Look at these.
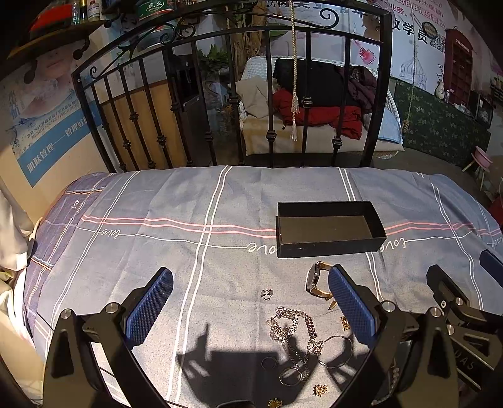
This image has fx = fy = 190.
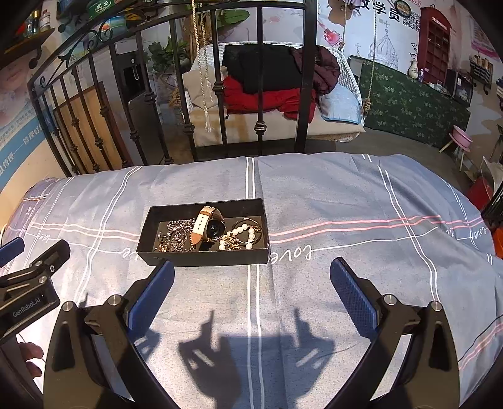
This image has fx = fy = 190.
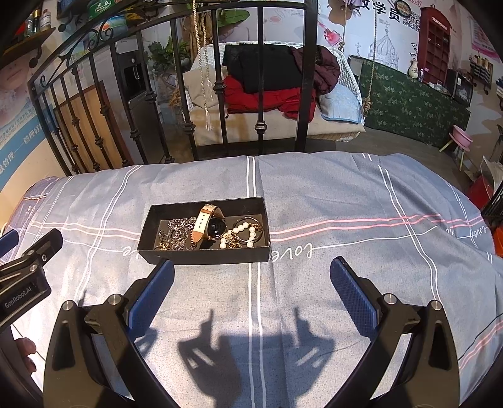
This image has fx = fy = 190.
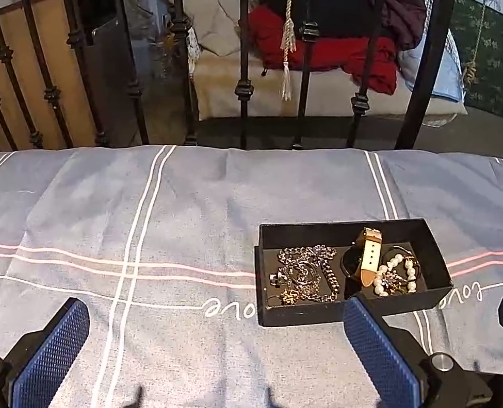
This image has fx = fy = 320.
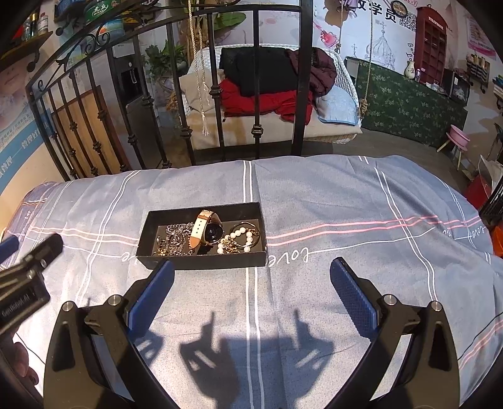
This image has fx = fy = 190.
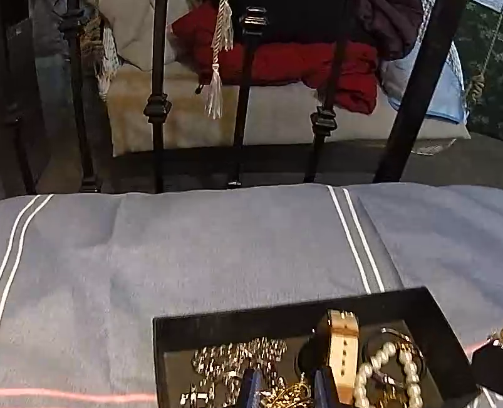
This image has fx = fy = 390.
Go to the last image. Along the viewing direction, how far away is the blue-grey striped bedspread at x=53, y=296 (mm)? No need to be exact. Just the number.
260

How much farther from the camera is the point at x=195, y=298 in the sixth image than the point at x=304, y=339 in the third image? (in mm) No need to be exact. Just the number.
88

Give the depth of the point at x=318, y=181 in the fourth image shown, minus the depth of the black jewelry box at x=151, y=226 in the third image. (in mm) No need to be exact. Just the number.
115

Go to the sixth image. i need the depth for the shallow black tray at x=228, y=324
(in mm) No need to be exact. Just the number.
239

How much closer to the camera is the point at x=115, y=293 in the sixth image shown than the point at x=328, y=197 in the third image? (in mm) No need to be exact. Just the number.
71

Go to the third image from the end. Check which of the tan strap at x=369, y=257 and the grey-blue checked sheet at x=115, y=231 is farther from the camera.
grey-blue checked sheet

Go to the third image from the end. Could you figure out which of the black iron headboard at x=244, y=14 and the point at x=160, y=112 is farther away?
point at x=160, y=112

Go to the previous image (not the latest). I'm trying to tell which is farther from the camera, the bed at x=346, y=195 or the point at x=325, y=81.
point at x=325, y=81

